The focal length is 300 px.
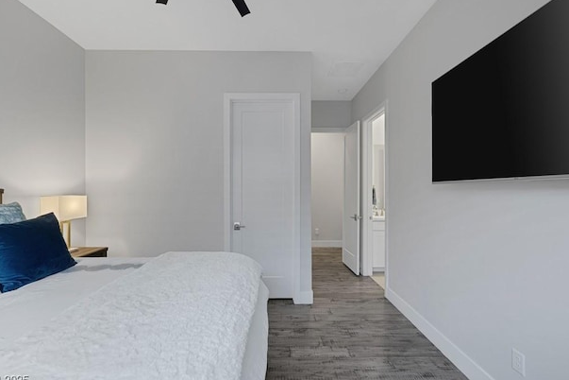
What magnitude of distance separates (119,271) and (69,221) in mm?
1394

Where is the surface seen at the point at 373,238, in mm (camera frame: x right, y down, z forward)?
(1314, 723, 4534)

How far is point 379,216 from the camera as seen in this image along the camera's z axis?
4642mm

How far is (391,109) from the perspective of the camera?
3.43 m

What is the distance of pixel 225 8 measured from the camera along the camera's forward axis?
8.50 feet

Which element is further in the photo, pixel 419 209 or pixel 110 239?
pixel 110 239

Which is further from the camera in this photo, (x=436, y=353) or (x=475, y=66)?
(x=436, y=353)

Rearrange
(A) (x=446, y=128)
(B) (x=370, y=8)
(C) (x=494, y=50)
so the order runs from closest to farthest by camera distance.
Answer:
1. (C) (x=494, y=50)
2. (A) (x=446, y=128)
3. (B) (x=370, y=8)

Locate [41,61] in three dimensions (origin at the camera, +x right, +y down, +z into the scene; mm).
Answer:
(-2240, -1180, 2742)

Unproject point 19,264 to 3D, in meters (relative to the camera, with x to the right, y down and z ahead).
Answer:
(-1.45, 0.41, 1.62)

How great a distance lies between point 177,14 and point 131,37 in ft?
2.43

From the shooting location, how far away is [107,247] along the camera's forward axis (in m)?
3.29

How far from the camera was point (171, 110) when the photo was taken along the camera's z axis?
3.38 m

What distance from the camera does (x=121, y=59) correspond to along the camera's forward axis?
3353 millimetres

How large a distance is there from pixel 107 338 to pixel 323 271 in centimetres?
416

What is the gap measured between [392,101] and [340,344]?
2537 mm

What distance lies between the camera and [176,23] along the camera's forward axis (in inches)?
111

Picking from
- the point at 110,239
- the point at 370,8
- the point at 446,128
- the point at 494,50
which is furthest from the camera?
the point at 110,239

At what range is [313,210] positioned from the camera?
267 inches

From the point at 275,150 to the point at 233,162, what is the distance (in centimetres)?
49

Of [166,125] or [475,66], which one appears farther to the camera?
[166,125]

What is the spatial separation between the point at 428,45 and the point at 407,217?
156cm

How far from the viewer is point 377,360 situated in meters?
2.27
